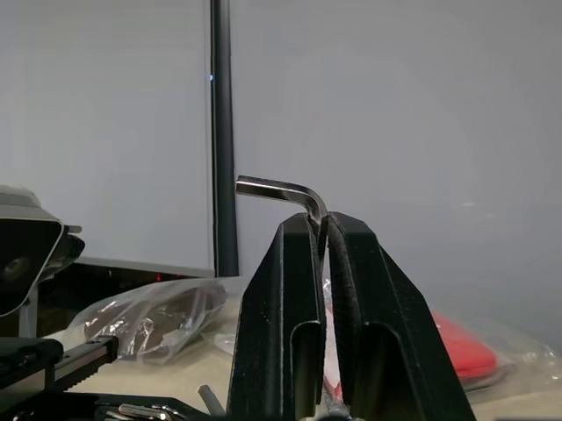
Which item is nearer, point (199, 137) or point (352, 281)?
point (352, 281)

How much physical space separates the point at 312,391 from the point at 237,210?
0.880m

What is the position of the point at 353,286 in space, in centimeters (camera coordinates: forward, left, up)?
(6.6, -1.4, -1.5)

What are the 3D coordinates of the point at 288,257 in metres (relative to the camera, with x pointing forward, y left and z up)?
(0.071, -0.002, -0.010)

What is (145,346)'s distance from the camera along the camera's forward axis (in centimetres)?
45.5

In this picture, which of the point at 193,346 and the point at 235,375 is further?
the point at 193,346

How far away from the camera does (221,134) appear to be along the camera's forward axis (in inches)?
34.41

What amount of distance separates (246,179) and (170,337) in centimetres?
42.7

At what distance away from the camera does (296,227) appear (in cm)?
8.5

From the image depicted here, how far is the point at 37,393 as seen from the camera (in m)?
0.128

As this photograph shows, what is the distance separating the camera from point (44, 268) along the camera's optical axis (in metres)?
0.142

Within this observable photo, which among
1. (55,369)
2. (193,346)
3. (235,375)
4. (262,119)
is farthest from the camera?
(262,119)

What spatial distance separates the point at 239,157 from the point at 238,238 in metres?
0.225

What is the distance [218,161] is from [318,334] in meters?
0.854

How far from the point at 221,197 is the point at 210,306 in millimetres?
417

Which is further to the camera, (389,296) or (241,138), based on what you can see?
(241,138)

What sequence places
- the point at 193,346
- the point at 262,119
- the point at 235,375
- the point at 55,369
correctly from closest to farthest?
the point at 235,375 → the point at 55,369 → the point at 193,346 → the point at 262,119

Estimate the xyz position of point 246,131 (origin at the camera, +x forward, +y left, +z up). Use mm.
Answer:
(856, 78, 197)

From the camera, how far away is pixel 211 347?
1.663ft

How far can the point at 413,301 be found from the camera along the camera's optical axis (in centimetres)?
6.5

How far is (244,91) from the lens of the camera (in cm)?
85.2

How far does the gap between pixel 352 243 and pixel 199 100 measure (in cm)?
88.2

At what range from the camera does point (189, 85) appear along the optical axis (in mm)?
885
